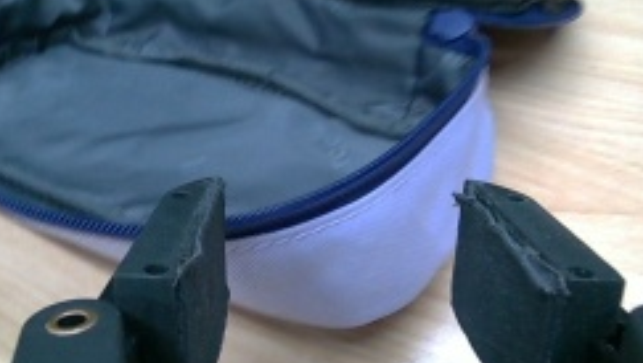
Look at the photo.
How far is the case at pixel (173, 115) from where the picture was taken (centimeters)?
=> 21.7 centimeters
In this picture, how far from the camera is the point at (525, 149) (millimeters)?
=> 198 millimeters
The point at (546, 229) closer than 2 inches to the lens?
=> No
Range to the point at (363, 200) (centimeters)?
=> 11.3 centimeters
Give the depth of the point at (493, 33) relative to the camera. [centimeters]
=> 25.0 centimeters
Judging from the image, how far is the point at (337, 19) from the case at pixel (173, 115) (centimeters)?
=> 7.0 centimeters
